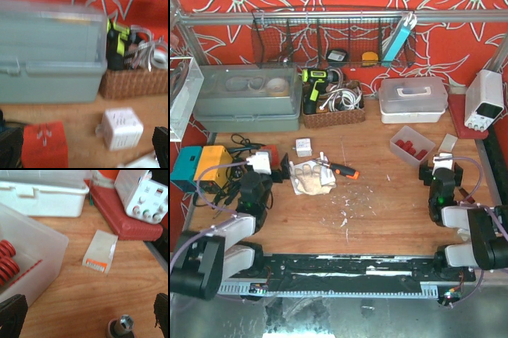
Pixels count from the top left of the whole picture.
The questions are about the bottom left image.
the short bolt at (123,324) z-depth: 14.7 centimetres
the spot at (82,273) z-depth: 22.6 centimetres
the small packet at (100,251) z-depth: 24.5 centimetres
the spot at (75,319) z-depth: 17.2 centimetres
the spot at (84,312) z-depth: 18.1 centimetres
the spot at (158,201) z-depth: 27.3 centimetres
